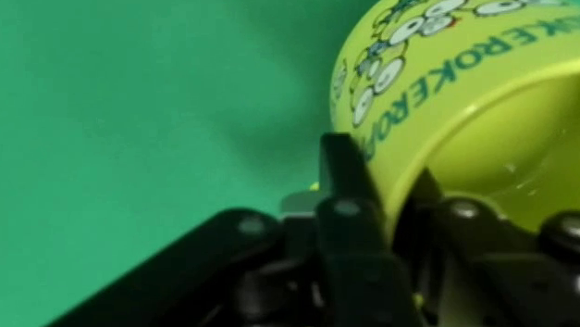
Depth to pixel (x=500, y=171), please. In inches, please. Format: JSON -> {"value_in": 9.1}
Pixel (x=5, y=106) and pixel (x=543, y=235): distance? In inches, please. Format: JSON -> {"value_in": 7.4}
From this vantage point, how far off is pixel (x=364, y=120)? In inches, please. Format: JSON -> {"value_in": 6.4}
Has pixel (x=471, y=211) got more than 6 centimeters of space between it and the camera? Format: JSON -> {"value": true}
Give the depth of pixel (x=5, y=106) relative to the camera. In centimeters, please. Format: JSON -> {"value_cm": 23.7}
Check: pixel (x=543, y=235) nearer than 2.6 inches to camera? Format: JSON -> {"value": false}
